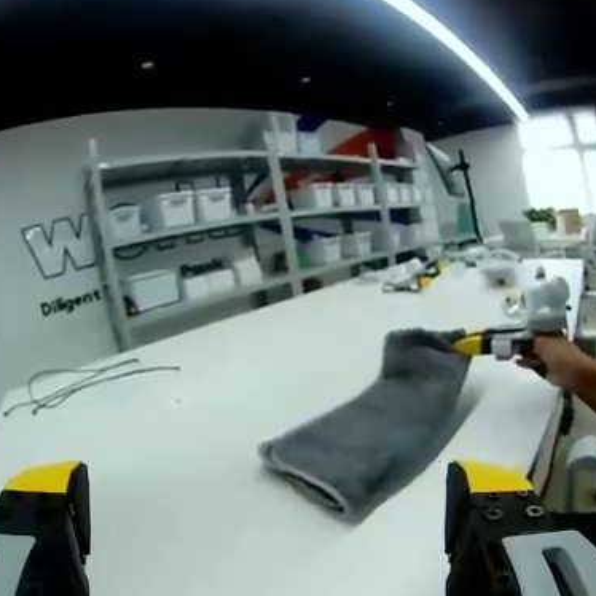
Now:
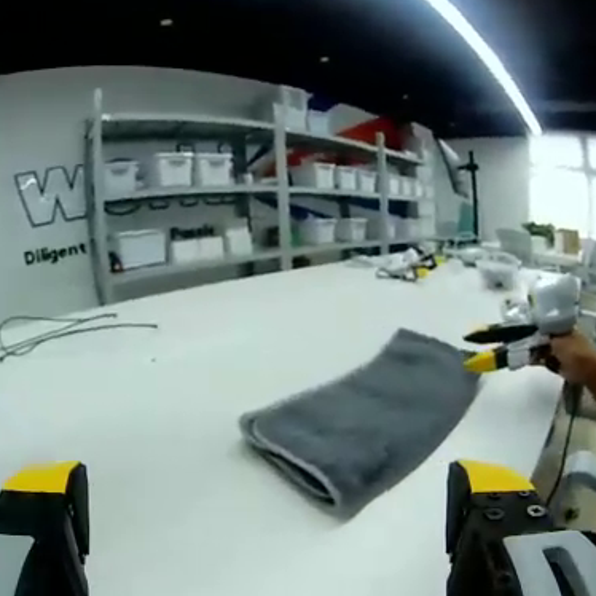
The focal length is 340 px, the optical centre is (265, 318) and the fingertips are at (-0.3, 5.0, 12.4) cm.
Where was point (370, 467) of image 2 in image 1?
[371, 477]
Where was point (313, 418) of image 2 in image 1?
[323, 439]
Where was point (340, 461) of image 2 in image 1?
[346, 474]
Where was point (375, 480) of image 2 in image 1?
[378, 489]
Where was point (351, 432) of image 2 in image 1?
[356, 447]
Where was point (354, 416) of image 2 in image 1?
[361, 433]
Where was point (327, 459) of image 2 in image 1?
[335, 474]
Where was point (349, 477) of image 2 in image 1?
[355, 487]
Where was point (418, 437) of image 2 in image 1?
[420, 443]
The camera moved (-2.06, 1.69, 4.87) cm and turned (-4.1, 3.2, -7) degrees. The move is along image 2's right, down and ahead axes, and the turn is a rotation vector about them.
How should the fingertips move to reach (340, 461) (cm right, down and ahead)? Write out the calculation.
In image 1: (346, 474)
Lens distortion: large, but it has little effect on this depth
Corrected for the turn = (346, 474) rotated by (4.1, -3.2, 7) degrees = (307, 451)
Shift in x = 307 - 340 = -33 px
Pixels from centre = 307 - 265 = 42 px
Depth = (focal length * move right - pixels from centre * move ahead) / shift = (340 * (-2.06) - 42 * 4.87) / (-33) = (-700.4 - 204.54) / (-33) = -904.94 / (-33) = 27.4 cm
Right of the camera: about 6.5 cm
Down from the camera: about 12.5 cm
From the fingertips = (right, down, depth) - fingertips = (6.5, 12.5, 27.4) - (-0.3, 5.0, 12.4) = (6.8, 7.5, 15.0) cm
Is that point where the fingertips would close? no
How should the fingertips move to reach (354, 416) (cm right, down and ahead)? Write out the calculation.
In image 1: (361, 433)
Lens distortion: small
Corrected for the turn = (361, 433) rotated by (4.1, -3.2, 7) degrees = (326, 414)
Shift in x = 326 - 354 = -28 px
Pixels from centre = 326 - 265 = 61 px
Depth = (focal length * move right - pixels from centre * move ahead) / shift = (340 * (-2.06) - 61 * 4.87) / (-28) = (-700.4 - 297.07) / (-28) = -997.47 / (-28) = 35.6 cm
Right of the camera: about 9.8 cm
Down from the camera: about 10.8 cm
From the fingertips = (right, down, depth) - fingertips = (9.8, 10.8, 35.6) - (-0.3, 5.0, 12.4) = (10.1, 5.8, 23.2) cm
Is that point where the fingertips would close? no
